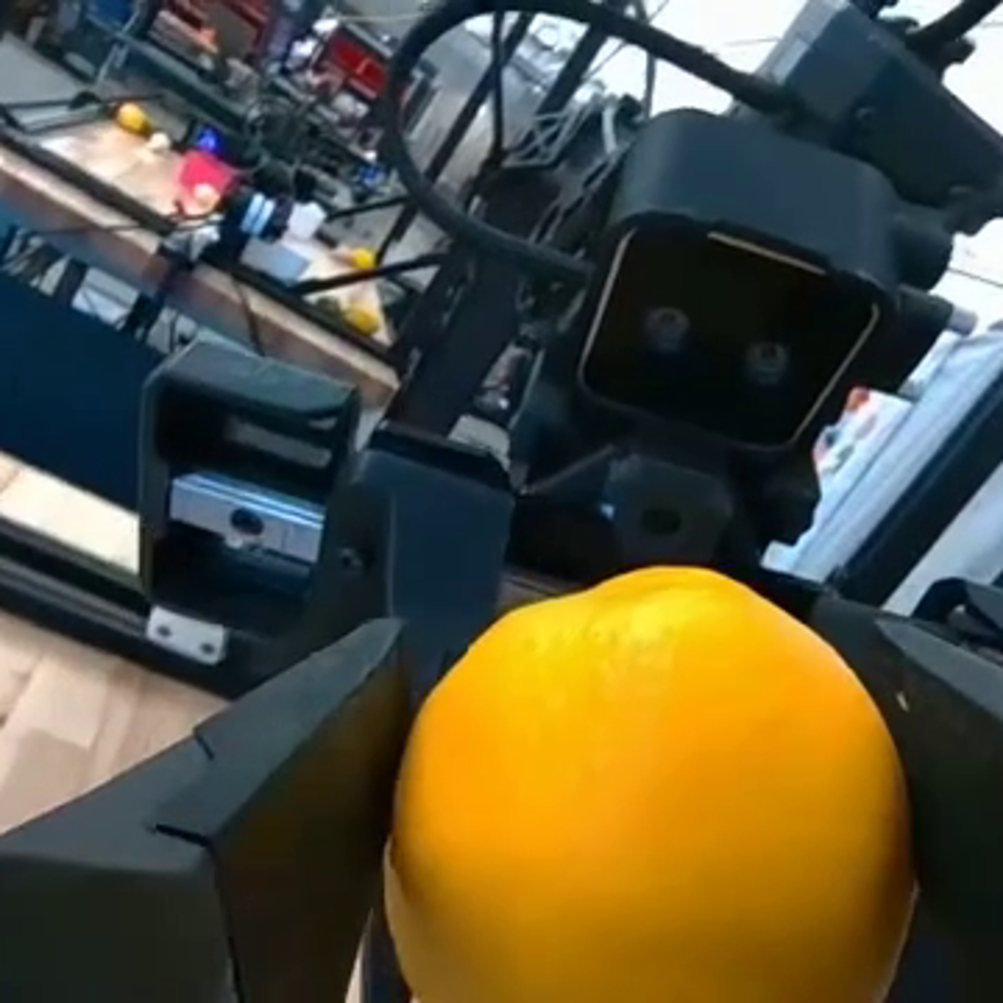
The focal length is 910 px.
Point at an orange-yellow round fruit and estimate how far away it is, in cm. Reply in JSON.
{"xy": [653, 834], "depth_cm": 7.7}
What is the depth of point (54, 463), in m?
1.44
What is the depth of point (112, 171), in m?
1.68
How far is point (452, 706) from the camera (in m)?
0.09
